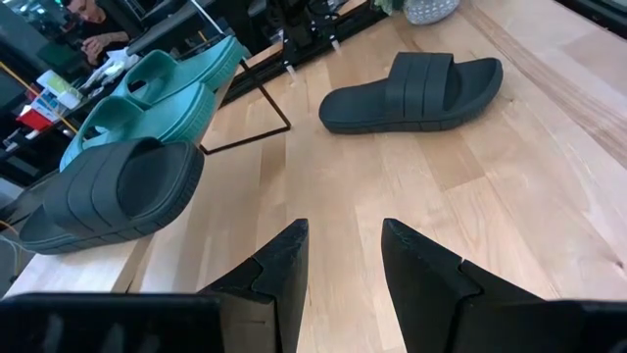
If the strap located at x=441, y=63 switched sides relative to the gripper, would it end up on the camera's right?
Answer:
no
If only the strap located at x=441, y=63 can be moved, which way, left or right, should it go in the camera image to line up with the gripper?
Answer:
left
